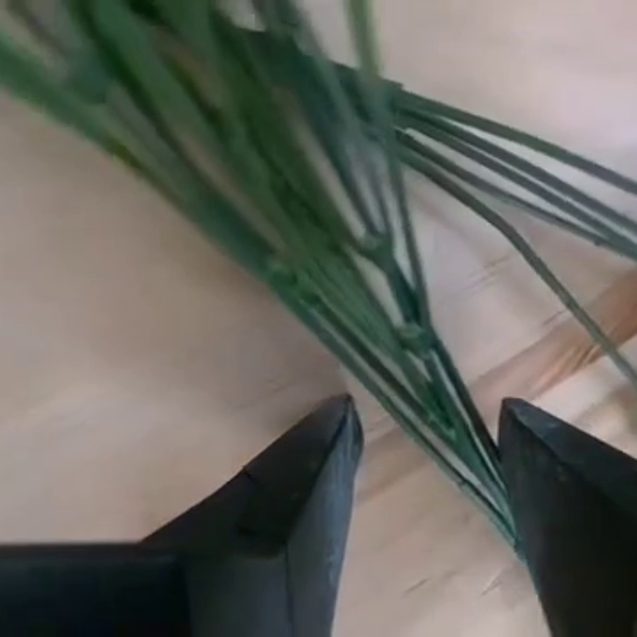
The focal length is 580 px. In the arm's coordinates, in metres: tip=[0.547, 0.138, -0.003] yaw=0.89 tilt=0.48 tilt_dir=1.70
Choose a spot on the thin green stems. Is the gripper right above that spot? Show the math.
Thin green stems: pixel (466, 443)
Where the gripper would land: (430, 416)
Offset right in the image ≈ 0.003 m
Offset up in the image ≈ -0.004 m
Image right, in the arm's axes = (cos(yaw), sin(yaw)) = (cos(0.89), sin(0.89)) = (0.629, 0.777)
Image up, in the arm's axes = (-sin(yaw), cos(yaw)) = (-0.777, 0.629)
Move = offset right · image right + offset up · image up = 0.003 · (0.629, 0.777) + (-0.004) · (-0.777, 0.629) = (0.005, 0.000) m
New position = tip + move = (0.547, 0.138) + (0.005, 0.000) = (0.552, 0.138) m
Distance to move = √(0.005² + 0.000²) = 0.005 m
Lined up (within 0.02 m)? 0.005 < 0.02, so yes
